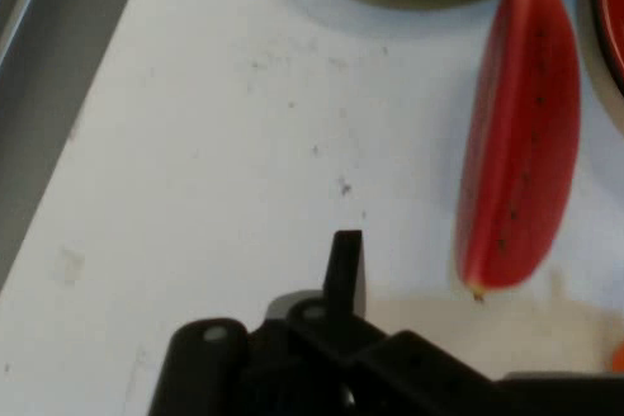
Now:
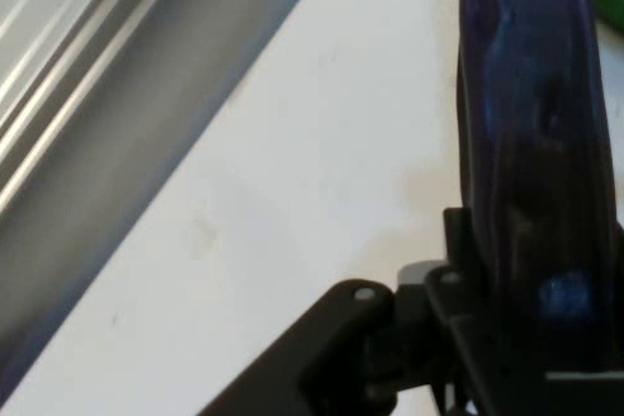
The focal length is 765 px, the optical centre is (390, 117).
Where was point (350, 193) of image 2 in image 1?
[192, 178]
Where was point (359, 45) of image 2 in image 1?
[171, 57]
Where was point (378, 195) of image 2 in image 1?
[216, 172]
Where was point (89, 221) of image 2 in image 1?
out of view
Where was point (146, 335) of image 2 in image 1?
[40, 363]
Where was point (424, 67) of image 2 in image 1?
[229, 58]
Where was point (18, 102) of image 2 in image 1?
out of view
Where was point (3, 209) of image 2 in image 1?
out of view
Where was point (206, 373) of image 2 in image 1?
[101, 376]
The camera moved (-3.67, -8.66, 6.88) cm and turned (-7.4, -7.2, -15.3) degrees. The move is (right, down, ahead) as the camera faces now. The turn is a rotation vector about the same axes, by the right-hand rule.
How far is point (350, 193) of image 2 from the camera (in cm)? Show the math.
In image 1: (192, 178)
Lens distortion: small
With the camera's turn undone = (192, 178) rotated by (7.4, 7.2, 15.3) degrees = (295, 39)
Parallax in y = 39 - 193 = -154 px
Pixels from centre = 39 - 117 = -78 px
Depth = (focal length × move down - pixels from centre × move ahead) / parallax = (765 × (-8.66) - (-78) × 6.88) / (-154) = (-6624.9 - (-536.64)) / (-154) = -6088.26 / (-154) = 39.5 cm
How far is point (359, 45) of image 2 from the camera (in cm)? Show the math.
In image 1: (171, 57)
Lens distortion: small
With the camera's turn undone = (171, 57) rotated by (7.4, 7.2, 15.3) degrees = (304, -83)
Parallax in y = -83 - 45 = -128 px
Pixels from centre = -83 - 117 = -200 px
Depth = (focal length × move down - pixels from centre × move ahead) / parallax = (765 × (-8.66) - (-200) × 6.88) / (-128) = (-6624.9 - (-1376)) / (-128) = -5248.9 / (-128) = 41.0 cm
